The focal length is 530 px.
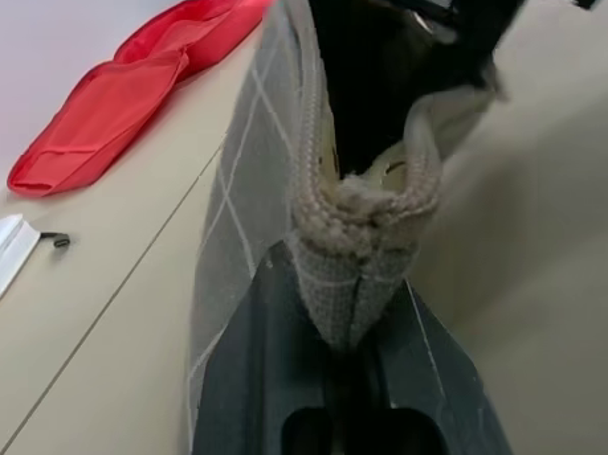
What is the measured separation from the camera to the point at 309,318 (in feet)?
0.217

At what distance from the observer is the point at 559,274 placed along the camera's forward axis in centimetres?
15.7

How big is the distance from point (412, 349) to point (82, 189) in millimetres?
465

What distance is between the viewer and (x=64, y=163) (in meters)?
0.536

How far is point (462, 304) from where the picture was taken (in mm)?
166

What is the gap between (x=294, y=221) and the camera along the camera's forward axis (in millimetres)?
61

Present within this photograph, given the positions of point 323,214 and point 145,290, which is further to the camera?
point 145,290

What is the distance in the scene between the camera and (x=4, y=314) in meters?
0.352

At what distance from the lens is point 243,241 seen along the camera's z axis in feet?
0.418

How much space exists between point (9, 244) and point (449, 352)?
0.409 meters

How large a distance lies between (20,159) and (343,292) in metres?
0.631

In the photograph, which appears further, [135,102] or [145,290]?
[135,102]

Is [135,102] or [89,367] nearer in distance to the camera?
[89,367]

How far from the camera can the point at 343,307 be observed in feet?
0.208

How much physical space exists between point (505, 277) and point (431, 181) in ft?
0.372

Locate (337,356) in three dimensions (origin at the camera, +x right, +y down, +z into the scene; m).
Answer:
(0.004, 0.016, 0.067)

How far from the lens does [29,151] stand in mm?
598

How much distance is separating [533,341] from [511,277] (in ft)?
0.082

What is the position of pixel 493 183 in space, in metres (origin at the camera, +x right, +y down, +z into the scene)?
(0.071, -0.017, 0.201)

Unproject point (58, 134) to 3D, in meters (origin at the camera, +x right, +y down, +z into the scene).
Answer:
(-0.290, -0.111, 0.603)

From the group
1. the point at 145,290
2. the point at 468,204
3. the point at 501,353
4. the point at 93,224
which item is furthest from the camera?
the point at 93,224

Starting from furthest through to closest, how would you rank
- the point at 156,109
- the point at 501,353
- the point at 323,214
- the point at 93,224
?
the point at 156,109
the point at 93,224
the point at 501,353
the point at 323,214

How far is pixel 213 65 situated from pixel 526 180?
16.51 inches
